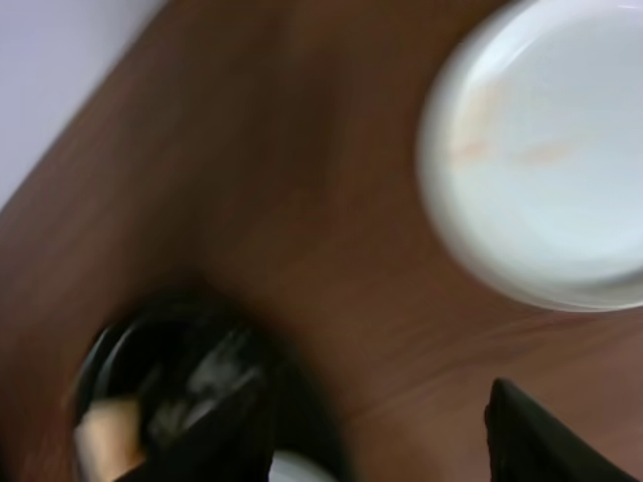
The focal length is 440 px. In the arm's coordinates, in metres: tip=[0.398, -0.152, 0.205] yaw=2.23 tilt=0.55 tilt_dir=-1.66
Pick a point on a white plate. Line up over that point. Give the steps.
White plate: pixel (615, 151)
Spot straight below the gripper: (510, 275)
Gap right in the picture ≈ 0.059 m
Gap up in the picture ≈ 0.077 m
Picture right, in the arm's axes = (cos(yaw), sin(yaw)) = (cos(2.23), sin(2.23)) = (-0.612, 0.790)
Picture up, in the arm's axes = (-sin(yaw), cos(yaw)) = (-0.790, -0.612)
Move = gap right × picture right + gap up × picture up = 0.059 × (-0.612, 0.790) + 0.077 × (-0.790, -0.612) = (-0.097, -0.001) m
Goal = tip + move = (0.398, -0.152) + (-0.097, -0.001) = (0.301, -0.153) m
Length of the move = √((-0.097)² + (-0.001)²) = 0.097 m
Lined up to begin with (within 0.02 m)? 0.097 ≥ 0.02, so no
